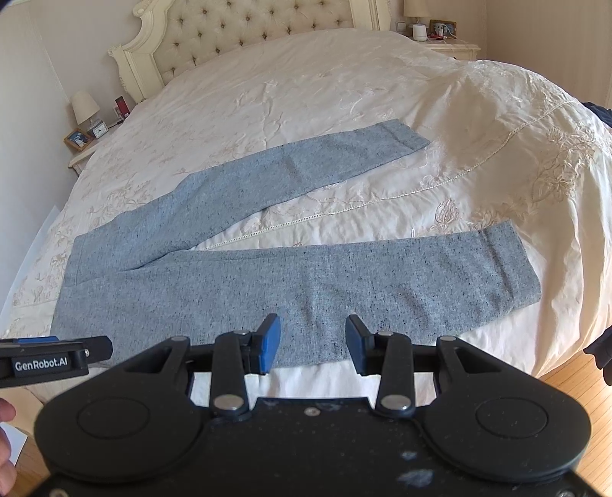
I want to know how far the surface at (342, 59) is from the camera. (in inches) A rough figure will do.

about 44 inches

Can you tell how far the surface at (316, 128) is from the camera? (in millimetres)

about 696 millimetres

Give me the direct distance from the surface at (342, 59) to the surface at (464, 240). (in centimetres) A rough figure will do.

about 116 centimetres

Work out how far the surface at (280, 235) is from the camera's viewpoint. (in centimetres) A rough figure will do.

about 48 centimetres

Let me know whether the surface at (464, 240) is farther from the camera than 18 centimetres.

yes

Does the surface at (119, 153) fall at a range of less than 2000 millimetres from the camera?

yes

